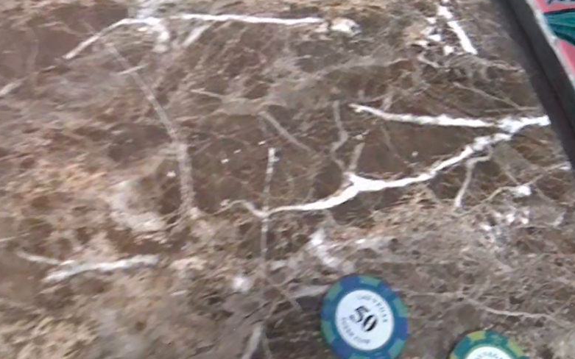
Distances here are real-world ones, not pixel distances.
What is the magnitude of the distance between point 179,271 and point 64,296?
0.05m

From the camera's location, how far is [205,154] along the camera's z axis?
0.829 feet

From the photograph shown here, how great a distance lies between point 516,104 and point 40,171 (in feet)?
0.85

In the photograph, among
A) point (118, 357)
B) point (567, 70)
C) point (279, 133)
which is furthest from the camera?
point (567, 70)

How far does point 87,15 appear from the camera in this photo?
287mm

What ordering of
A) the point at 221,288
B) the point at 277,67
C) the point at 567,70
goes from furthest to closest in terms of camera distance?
the point at 567,70, the point at 277,67, the point at 221,288

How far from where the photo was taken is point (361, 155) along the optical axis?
266 millimetres

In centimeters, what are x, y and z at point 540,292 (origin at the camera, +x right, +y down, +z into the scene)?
(12.3, 5.3, 24.0)

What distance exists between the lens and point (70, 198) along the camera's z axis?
0.23m

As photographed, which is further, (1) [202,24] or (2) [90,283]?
(1) [202,24]

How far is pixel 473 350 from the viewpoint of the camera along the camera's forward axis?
0.22m

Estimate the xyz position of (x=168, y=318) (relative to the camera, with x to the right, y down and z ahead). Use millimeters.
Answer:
(-52, 58, 208)

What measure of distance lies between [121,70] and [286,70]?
3.53 inches

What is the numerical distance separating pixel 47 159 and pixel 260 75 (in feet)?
0.39

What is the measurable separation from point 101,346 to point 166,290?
0.114 ft

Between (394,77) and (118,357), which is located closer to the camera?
(118,357)

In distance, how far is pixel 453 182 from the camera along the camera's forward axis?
265mm

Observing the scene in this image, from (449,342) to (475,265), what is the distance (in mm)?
41

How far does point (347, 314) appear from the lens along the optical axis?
217 millimetres

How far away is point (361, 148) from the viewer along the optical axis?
269 mm

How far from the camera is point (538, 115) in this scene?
0.30 meters

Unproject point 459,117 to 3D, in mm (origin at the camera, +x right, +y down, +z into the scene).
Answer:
(96, -30, 289)

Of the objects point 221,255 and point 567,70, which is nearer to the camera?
point 221,255
